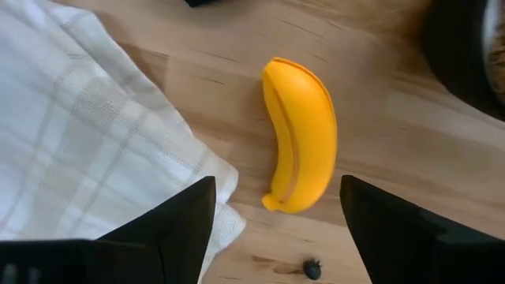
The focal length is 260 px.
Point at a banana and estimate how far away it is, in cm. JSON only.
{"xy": [295, 93], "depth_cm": 13.4}
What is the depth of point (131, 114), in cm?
12.8
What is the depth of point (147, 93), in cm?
15.1
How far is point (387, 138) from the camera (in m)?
0.174
